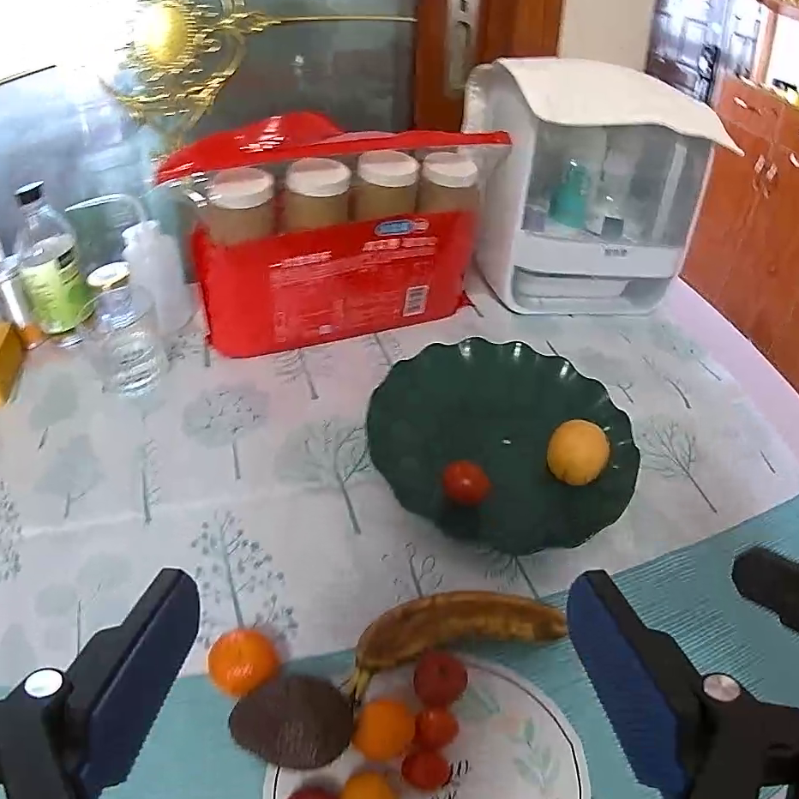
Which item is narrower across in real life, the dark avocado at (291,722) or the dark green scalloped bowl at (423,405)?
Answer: The dark avocado.
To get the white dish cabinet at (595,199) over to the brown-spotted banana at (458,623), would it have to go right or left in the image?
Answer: Left.
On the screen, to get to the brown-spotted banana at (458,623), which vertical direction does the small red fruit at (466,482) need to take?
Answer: Down.
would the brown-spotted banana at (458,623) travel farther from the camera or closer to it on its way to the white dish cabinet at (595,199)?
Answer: Farther.
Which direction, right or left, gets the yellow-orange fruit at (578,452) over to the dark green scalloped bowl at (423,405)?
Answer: Left.
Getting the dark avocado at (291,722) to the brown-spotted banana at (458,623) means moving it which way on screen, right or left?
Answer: Right.
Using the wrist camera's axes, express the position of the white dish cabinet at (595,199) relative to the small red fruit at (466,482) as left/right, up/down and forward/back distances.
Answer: 17.6 centimetres right; 30.1 centimetres up; 11.4 centimetres forward.
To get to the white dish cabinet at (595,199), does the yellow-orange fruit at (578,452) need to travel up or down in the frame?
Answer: Up.
